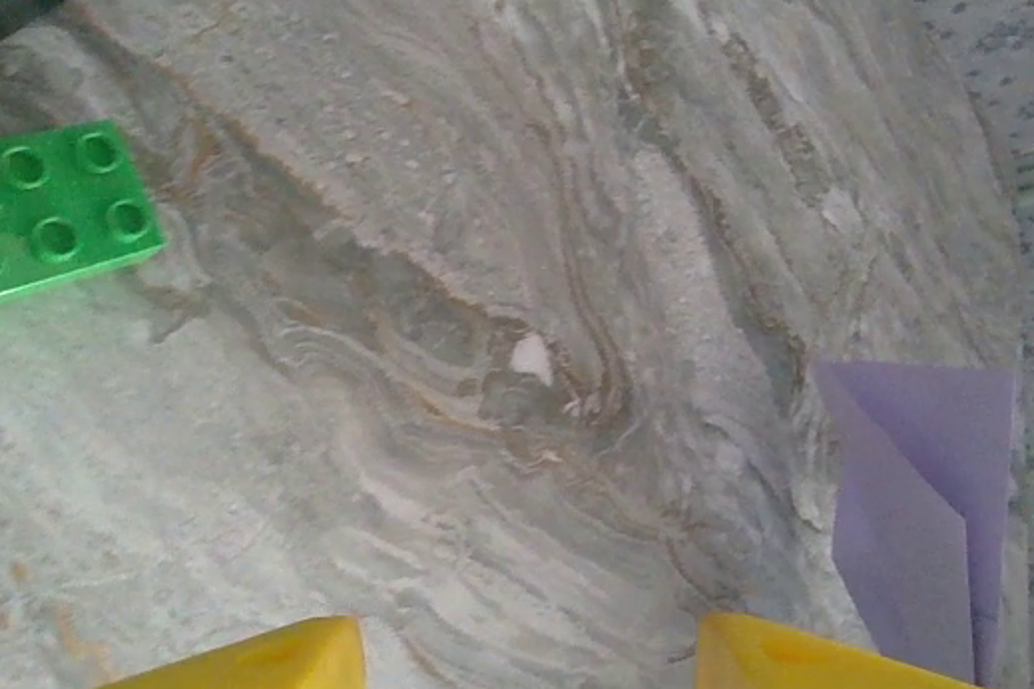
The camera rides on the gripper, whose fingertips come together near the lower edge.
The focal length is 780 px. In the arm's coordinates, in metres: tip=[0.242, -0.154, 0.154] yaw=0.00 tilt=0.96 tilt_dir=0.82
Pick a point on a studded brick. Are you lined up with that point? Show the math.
Studded brick: pixel (20, 214)
Spot straight below the gripper: (135, 587)
Offset right in the picture ≈ -0.038 m
Offset up in the picture ≈ 0.080 m
Picture right, in the arm's axes = (cos(yaw), sin(yaw)) = (cos(0.00), sin(0.00)) = (1.000, 0.000)
Picture up, in the arm's axes = (-sin(yaw), cos(yaw)) = (0.000, 1.000)
Move = offset right · picture right + offset up · picture up = -0.038 · (1.000, 0.000) + 0.080 · (0.000, 1.000) = (-0.038, 0.080) m
New position = tip + move = (0.242, -0.154) + (-0.038, 0.080) = (0.204, -0.074) m
Distance to move = √((-0.038)² + 0.080²) = 0.089 m
Lined up (within 0.02 m)? 0.089 ≥ 0.02, so no
